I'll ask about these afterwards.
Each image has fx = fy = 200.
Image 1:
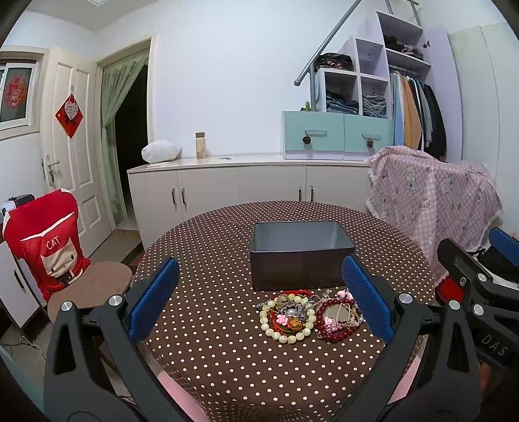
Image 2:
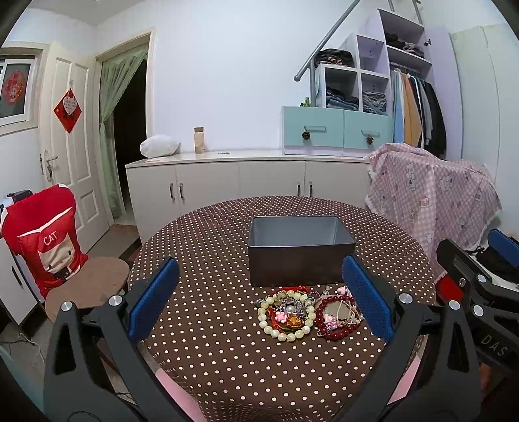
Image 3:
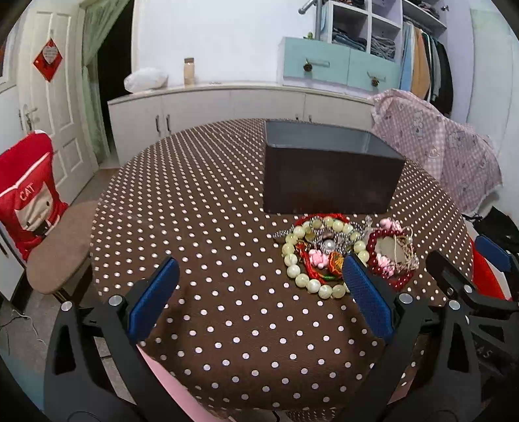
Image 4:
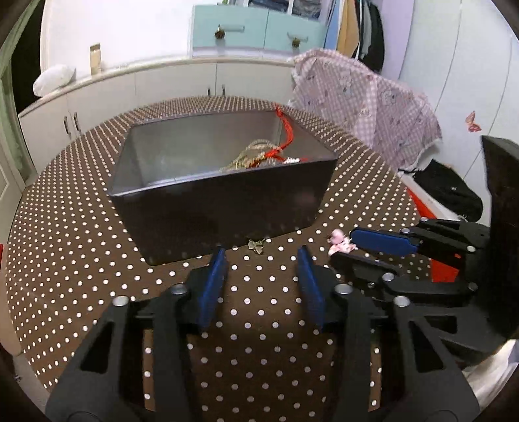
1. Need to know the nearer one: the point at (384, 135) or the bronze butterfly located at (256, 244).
the bronze butterfly located at (256, 244)
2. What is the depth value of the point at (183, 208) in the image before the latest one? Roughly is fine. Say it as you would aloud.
twenty-one centimetres
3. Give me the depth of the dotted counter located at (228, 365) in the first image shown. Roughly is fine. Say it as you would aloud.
sixteen centimetres
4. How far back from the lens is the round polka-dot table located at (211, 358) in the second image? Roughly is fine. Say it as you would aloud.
sixteen centimetres
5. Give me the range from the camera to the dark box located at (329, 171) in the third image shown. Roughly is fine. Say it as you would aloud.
seventeen centimetres
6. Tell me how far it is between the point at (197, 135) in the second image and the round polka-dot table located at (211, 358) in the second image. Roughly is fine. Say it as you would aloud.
one hundred forty-three centimetres
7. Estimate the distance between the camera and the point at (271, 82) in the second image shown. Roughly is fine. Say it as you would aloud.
one hundred twenty-nine centimetres
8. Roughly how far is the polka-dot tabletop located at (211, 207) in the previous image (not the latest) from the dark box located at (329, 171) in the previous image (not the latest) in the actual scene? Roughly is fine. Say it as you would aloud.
twelve centimetres
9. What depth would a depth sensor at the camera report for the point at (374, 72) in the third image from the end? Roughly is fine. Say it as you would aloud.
ninety-one centimetres
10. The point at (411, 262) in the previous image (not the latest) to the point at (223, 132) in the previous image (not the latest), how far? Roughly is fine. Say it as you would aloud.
forty-three centimetres
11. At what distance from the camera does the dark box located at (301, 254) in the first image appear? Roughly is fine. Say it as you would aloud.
twenty-five centimetres
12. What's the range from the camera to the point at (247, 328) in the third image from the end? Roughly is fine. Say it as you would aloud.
twenty centimetres
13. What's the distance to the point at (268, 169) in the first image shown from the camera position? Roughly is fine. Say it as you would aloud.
one hundred nine centimetres
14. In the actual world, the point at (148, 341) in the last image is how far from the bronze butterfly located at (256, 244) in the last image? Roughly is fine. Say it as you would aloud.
ten centimetres
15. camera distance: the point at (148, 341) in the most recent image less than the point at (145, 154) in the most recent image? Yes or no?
yes
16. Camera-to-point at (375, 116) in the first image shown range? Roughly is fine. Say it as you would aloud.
one hundred six centimetres
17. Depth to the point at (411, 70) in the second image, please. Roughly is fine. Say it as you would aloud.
ninety-seven centimetres
